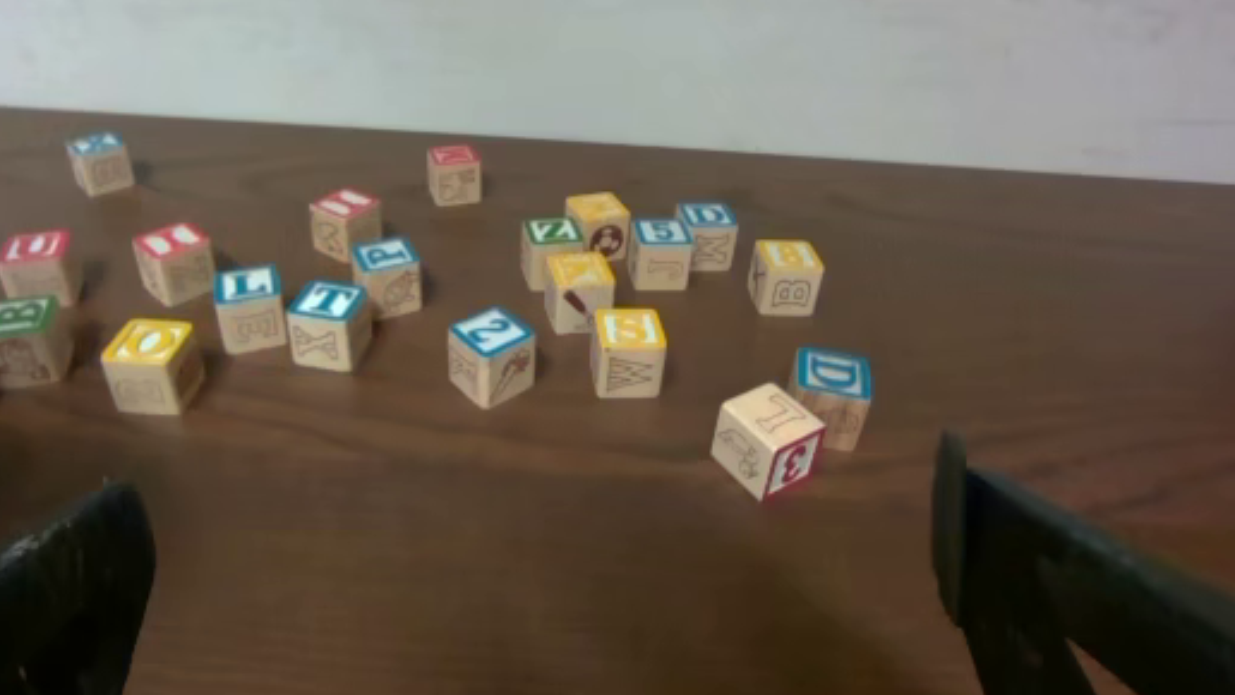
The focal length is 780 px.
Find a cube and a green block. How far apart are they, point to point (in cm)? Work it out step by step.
Cube: at (152, 355), depth ~ 32.7 cm
Green block: at (20, 317), depth ~ 34.5 cm
Offset across the image ~ 7.0 cm
Depth offset = 34.5 - 32.7 = 1.8 cm
Straight-line distance = sqrt(offset across the image**2 + depth offset**2) = sqrt(7.0**2 + 1.8**2) = 7.2 cm
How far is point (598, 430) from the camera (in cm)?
33.9
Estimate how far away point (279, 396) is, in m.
0.353
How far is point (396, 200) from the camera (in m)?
0.517
